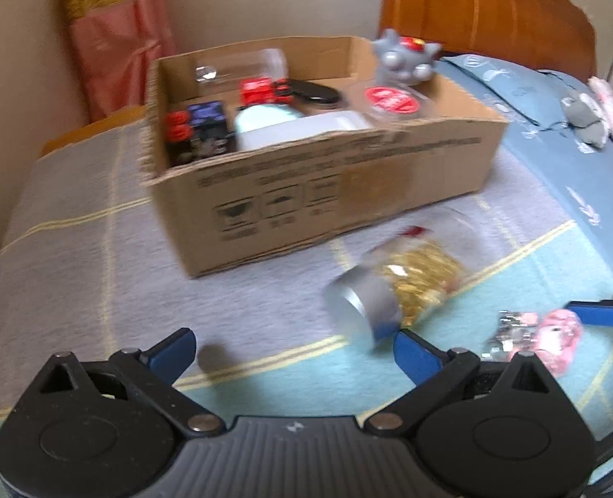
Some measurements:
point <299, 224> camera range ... 18.1 centimetres
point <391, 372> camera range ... 15.2 centimetres
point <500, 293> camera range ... 18.6 centimetres
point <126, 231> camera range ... 20.0 centimetres
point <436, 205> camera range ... 23.4 centimetres
